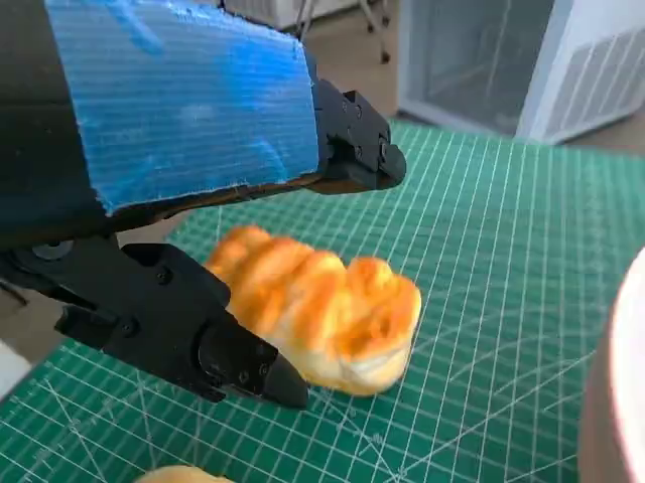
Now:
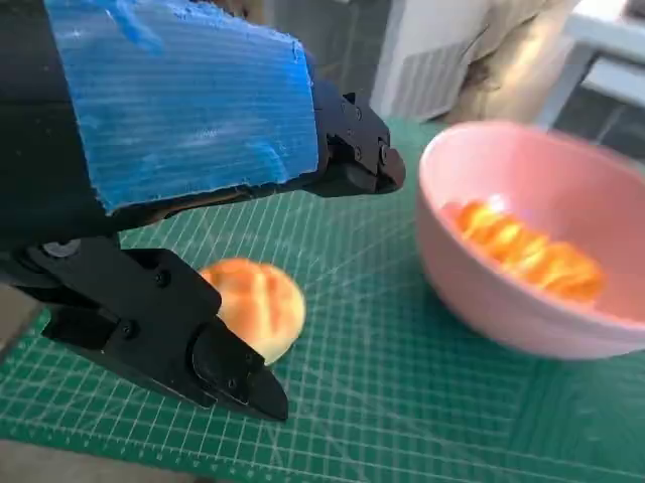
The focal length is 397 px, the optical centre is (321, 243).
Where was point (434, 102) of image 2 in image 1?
[616, 100]
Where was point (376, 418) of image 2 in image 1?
out of view
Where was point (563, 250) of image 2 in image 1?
out of view
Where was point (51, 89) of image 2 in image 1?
on the gripper
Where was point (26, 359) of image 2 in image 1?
out of view
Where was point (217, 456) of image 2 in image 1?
out of view
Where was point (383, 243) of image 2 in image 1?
[514, 412]
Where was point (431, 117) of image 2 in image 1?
[610, 122]
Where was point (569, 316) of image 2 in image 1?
out of view
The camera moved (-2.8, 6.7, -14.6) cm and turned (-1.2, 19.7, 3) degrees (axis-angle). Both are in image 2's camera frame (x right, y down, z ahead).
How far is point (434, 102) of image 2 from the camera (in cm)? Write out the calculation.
Match in image 1: (616, 100)
Lens distortion: small
Without the rotation = (616, 100) rotated by (1.2, -19.7, -3) degrees = (437, 104)
Disparity in x = 437 - 434 = 3 px, too small to triangulate
Estimated depth ≈ 147.9 cm
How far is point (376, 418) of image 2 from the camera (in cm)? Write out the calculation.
Match in image 1: out of view, so can't triangulate
Estimated depth ≈ 23.1 cm
